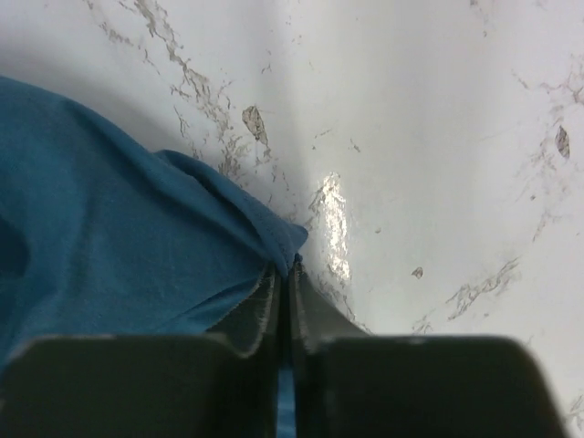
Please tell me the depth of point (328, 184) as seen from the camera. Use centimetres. Approx. 15 centimetres.
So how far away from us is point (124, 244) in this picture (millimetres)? Approx. 143 millimetres.
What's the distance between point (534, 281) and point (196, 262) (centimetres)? Approx. 15 centimetres.
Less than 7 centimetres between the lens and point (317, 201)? No.
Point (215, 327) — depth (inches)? Approx. 3 inches.
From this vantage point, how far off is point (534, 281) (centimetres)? Approx. 16 centimetres.
